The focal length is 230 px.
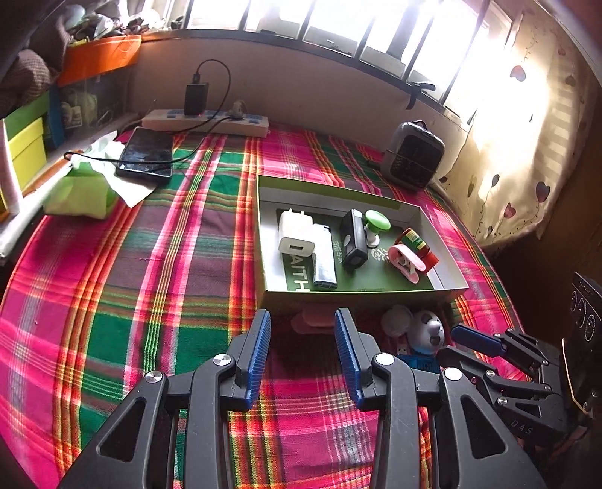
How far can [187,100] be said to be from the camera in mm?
326

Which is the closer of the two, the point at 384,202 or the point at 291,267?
the point at 291,267

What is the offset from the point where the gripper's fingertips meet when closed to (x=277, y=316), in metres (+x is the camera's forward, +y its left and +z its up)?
(0.045, 0.017, -0.012)

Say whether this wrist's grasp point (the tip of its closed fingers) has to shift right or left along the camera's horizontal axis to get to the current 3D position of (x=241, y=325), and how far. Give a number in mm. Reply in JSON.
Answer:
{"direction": "left", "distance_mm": 43}

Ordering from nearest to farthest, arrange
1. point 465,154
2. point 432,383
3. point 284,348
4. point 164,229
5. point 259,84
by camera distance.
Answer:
point 432,383
point 284,348
point 164,229
point 259,84
point 465,154

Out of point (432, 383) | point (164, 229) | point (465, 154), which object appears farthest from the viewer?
point (465, 154)

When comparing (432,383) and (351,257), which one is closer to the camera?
(432,383)

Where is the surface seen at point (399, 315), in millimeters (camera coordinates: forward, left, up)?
(190, -88, -53)

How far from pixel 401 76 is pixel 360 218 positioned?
0.493 meters

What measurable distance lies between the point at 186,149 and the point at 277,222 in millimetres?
213

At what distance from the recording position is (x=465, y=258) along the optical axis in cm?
34.2

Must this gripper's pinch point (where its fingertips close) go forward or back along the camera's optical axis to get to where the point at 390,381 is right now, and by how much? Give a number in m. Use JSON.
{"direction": "back", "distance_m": 0.066}

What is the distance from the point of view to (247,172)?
294 millimetres

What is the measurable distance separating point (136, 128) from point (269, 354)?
384 millimetres

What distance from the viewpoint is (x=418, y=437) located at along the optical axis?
0.040 m

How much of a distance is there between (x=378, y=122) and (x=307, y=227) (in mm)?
473

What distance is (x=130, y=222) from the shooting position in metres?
0.190

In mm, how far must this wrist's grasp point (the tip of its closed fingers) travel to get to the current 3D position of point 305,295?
28

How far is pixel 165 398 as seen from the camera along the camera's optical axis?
2.29 inches

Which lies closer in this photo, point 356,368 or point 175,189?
point 356,368

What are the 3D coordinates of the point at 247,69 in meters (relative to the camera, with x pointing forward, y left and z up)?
(0.388, 0.120, 0.421)

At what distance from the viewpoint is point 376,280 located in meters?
0.233

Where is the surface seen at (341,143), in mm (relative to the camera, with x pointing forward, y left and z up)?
(512, -101, 272)

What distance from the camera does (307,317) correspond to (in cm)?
16.0

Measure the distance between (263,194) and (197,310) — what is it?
152 millimetres

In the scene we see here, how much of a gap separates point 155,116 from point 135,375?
0.442 m

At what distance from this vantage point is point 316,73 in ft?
1.358
